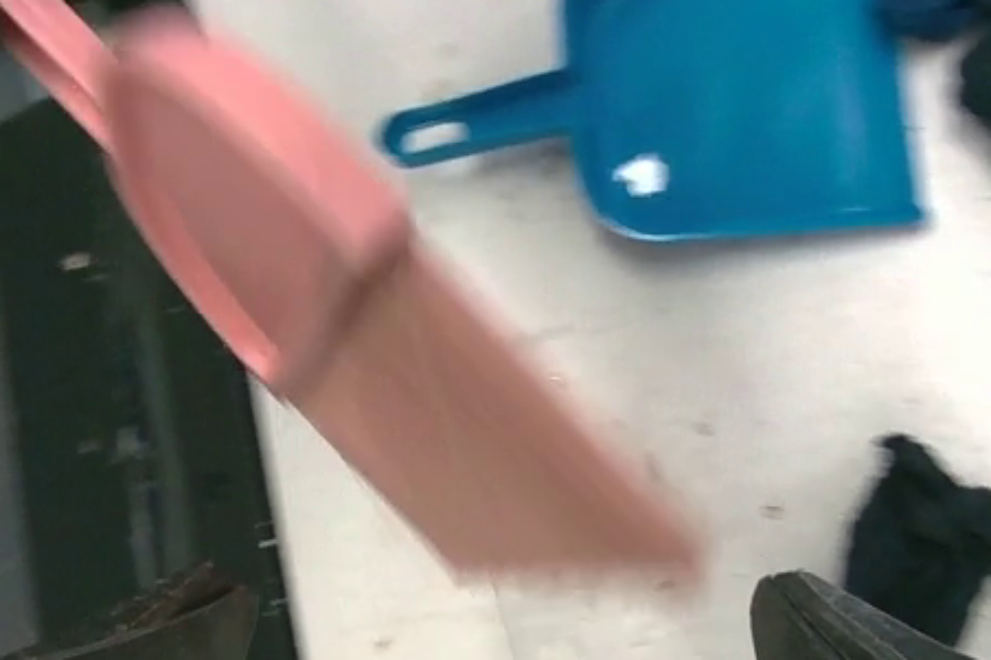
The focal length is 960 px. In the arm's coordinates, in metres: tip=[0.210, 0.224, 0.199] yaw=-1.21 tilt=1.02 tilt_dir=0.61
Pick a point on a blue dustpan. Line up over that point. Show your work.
Blue dustpan: at (742, 90)
Where the gripper would land: (712, 574)
Gap right in the picture ≈ 0.015 m
Gap up in the picture ≈ 0.169 m
Picture right, in the arm's axes = (cos(yaw), sin(yaw)) = (cos(-1.21), sin(-1.21)) = (0.353, -0.936)
Picture up, in the arm's axes = (-sin(yaw), cos(yaw)) = (0.936, 0.353)
Move = gap right * picture right + gap up * picture up = 0.015 * (0.353, -0.936) + 0.169 * (0.936, 0.353) = (0.163, 0.046) m
New position = tip + move = (0.210, 0.224) + (0.163, 0.046) = (0.373, 0.270) m
Length of the move = sqrt(0.163^2 + 0.046^2) = 0.169 m
Already lined up (within 0.02 m)? 0.169 >= 0.02, so no
